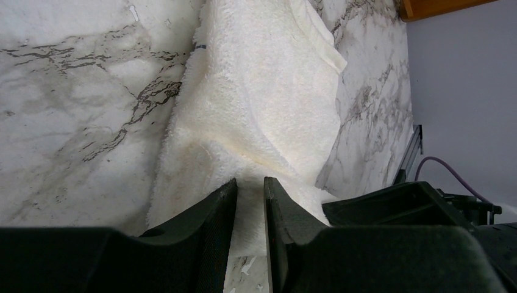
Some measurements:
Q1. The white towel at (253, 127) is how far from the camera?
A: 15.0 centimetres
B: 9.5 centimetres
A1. A

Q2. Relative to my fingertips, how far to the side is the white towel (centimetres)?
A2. 0.4 centimetres right

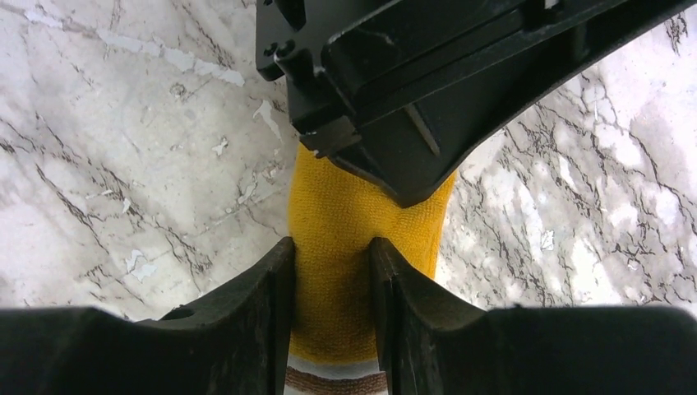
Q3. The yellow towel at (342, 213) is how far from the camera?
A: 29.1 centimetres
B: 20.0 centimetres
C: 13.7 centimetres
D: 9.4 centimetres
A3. C

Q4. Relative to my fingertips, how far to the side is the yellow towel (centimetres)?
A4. 0.3 centimetres right

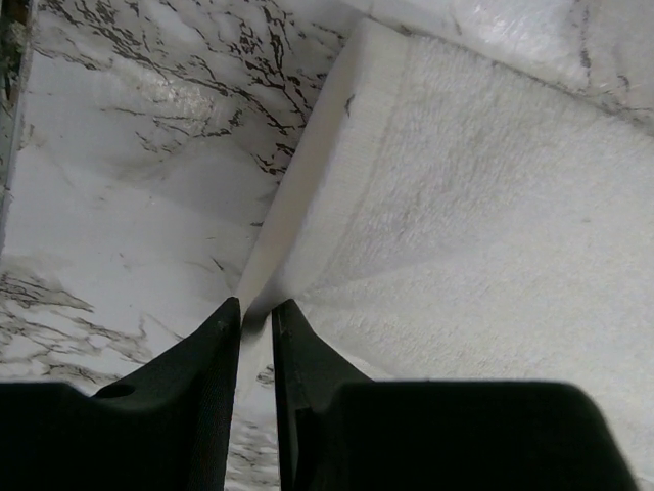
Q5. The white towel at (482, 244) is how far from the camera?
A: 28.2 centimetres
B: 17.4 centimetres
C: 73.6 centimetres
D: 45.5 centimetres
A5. B

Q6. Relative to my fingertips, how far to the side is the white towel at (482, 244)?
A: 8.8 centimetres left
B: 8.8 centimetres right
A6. B

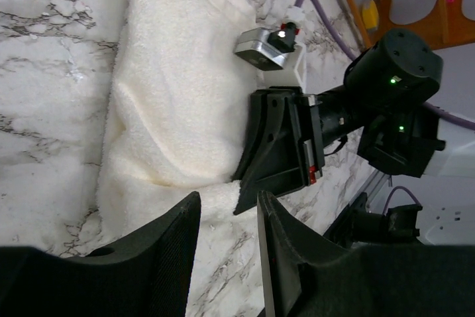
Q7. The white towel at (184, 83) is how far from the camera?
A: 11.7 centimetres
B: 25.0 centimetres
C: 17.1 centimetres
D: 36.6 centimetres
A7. B

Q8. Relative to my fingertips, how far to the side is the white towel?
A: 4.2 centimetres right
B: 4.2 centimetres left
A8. B

